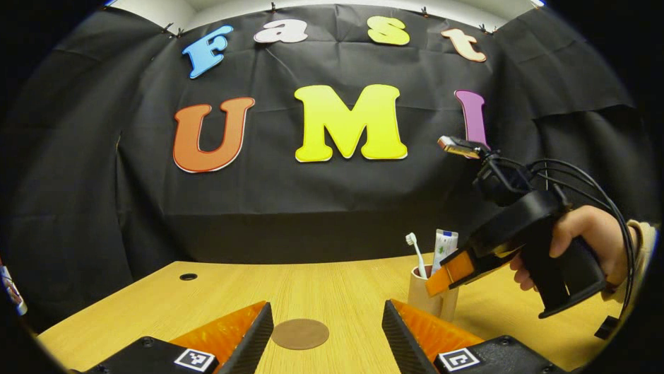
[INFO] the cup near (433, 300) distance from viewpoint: 266mm
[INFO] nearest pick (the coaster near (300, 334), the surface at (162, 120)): The coaster near (300, 334)
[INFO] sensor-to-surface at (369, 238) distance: 654mm
